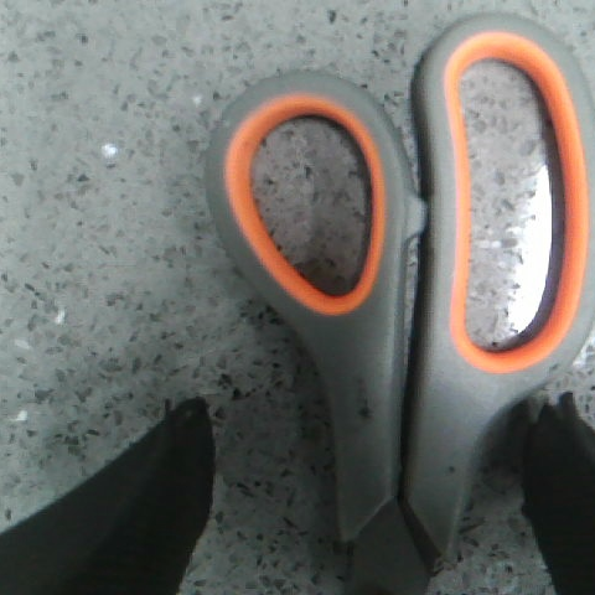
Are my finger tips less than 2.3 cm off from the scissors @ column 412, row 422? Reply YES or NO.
YES
